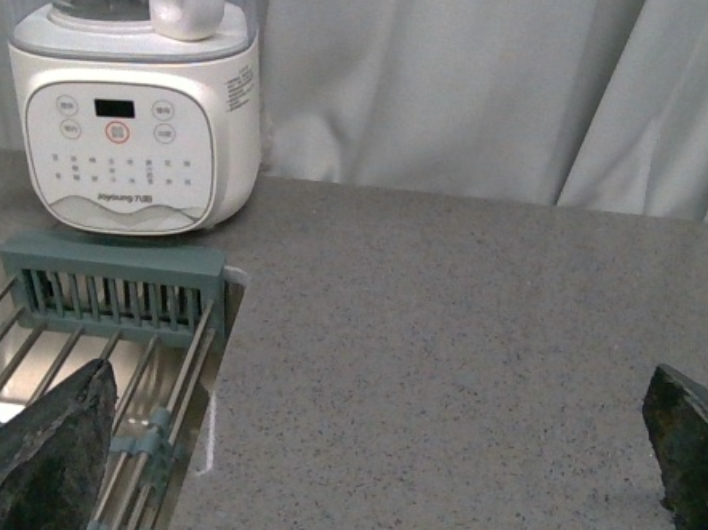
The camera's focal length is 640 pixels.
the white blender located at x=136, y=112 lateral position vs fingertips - 0.14 meters left
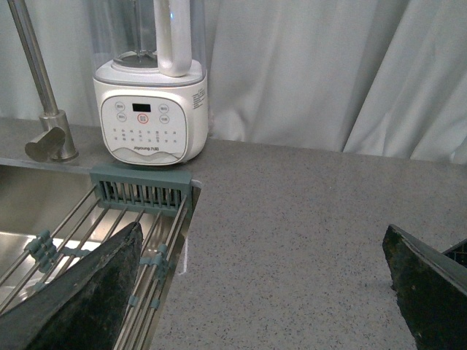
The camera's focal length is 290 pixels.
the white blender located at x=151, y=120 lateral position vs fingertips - 0.15 meters left
